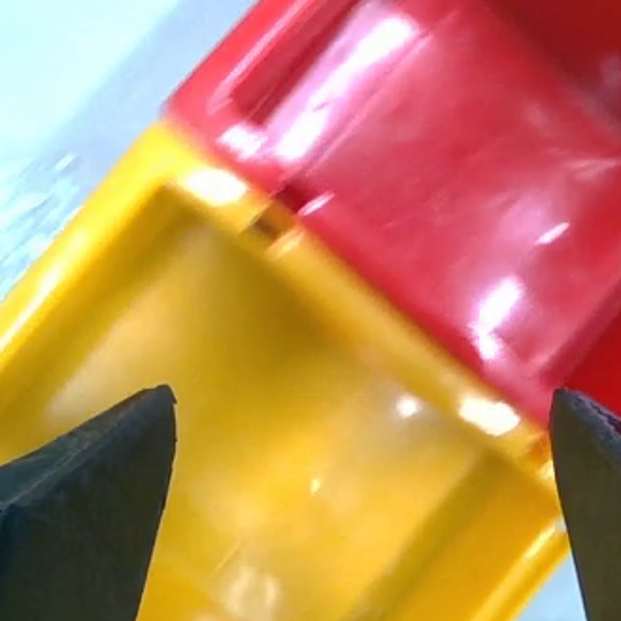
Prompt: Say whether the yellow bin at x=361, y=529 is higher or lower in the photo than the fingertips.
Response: lower

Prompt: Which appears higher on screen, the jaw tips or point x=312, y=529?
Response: the jaw tips

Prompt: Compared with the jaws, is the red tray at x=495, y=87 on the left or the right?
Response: right

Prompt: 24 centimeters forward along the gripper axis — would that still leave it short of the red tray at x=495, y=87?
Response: no

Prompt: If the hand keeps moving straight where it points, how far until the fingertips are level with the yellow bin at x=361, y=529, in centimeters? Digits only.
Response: 3

